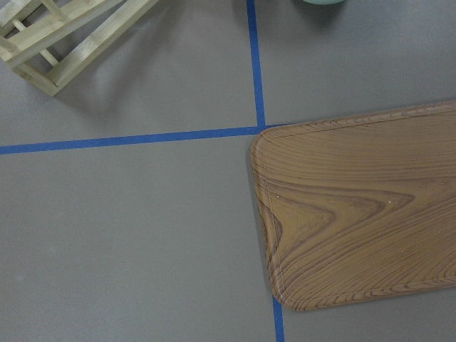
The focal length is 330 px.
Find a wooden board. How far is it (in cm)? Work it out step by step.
Position in the image: (357, 190)
Edge pixels: (351, 117), (378, 298)
Size in pixels = √((378 - 351)² + (298 - 117)²) = 183 px
Real size ≈ 21.3 cm
Depth = focal length × real size / size in pixels = 330 × 21.3 / 183 = 38.4 cm
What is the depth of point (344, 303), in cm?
38.1
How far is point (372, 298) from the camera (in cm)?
38.1
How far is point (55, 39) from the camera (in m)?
0.337
